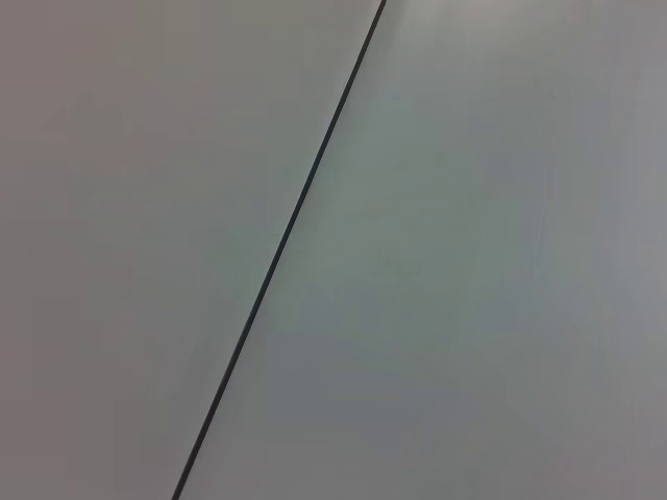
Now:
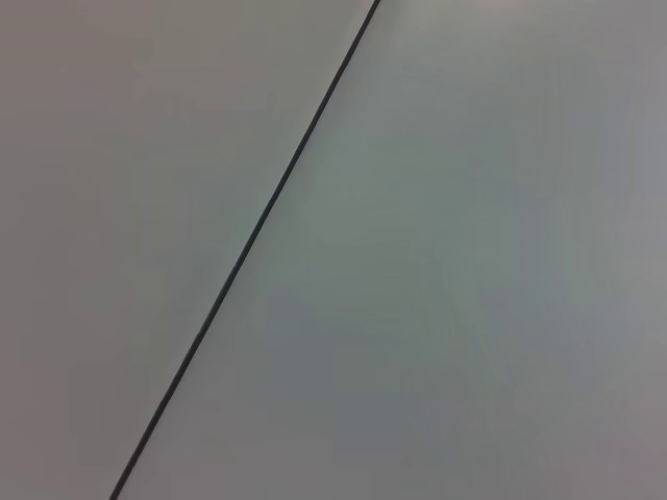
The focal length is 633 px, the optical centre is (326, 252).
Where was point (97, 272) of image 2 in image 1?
[121, 330]
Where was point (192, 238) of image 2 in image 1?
[208, 287]
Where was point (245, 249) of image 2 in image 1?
[260, 293]
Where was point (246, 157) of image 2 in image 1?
[254, 205]
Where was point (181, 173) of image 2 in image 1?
[194, 227]
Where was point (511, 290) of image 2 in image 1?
[521, 311]
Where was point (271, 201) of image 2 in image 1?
[281, 244]
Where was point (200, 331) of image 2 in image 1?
[224, 377]
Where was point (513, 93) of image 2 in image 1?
[505, 119]
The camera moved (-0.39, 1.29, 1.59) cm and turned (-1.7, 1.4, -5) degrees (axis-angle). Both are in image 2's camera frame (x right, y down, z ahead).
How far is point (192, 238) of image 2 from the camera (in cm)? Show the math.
Same point in image 1: (208, 287)
Lens distortion: small
With the camera's turn undone = (208, 287) rotated by (1.7, -1.4, 5) degrees = (190, 257)
Shift in y = 257 - 238 = 19 px
Pixels from centre = 257 - 252 = 5 px
Depth = (focal length × move down - pixels from centre × move ahead) / shift = (633 × 1.29 - 5 × 1.59) / 19 = (816.57 - 7.95) / 19 = 808.62 / 19 = 42.6 cm
